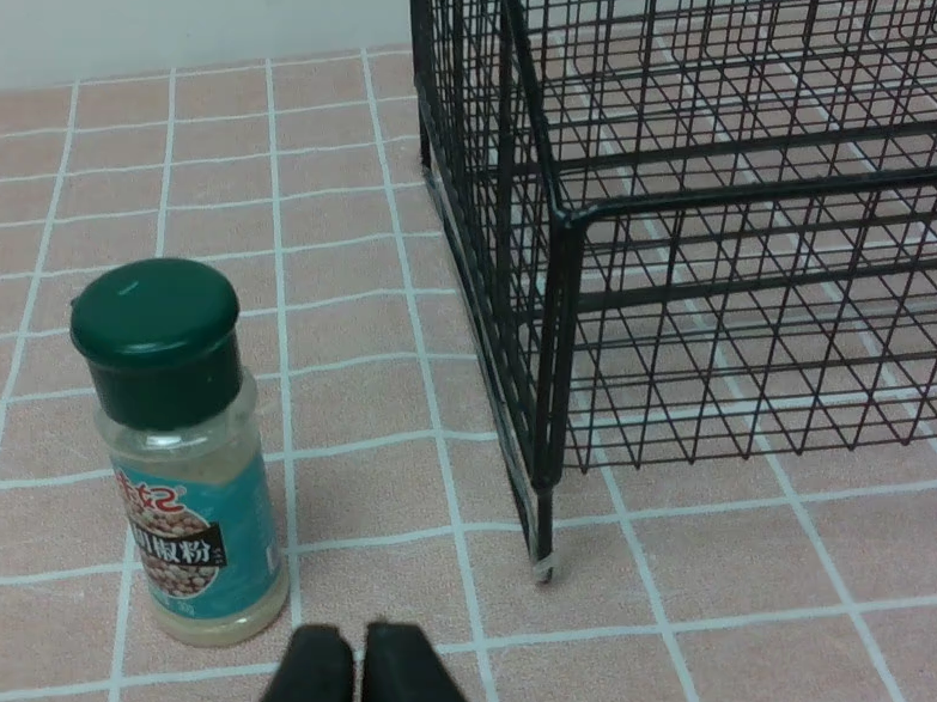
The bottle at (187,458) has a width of 1.3 inches.
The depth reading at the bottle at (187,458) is 9.3 inches.
